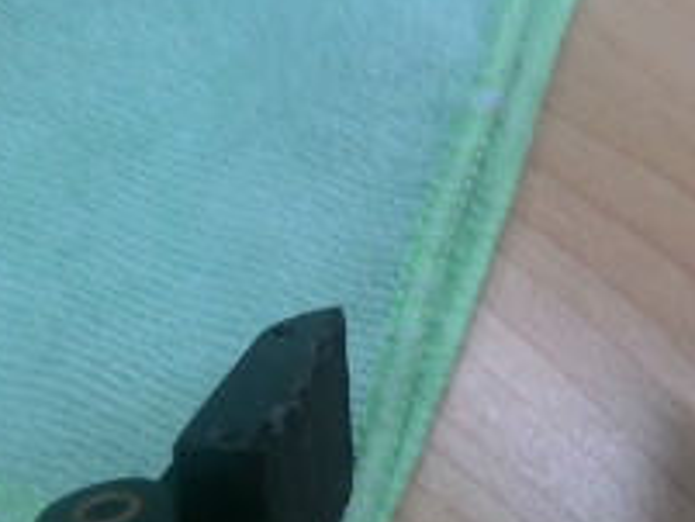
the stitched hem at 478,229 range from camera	13.1 cm
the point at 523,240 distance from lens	12.9 cm
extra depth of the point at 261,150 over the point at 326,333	5.2 cm
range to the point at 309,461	7.8 cm
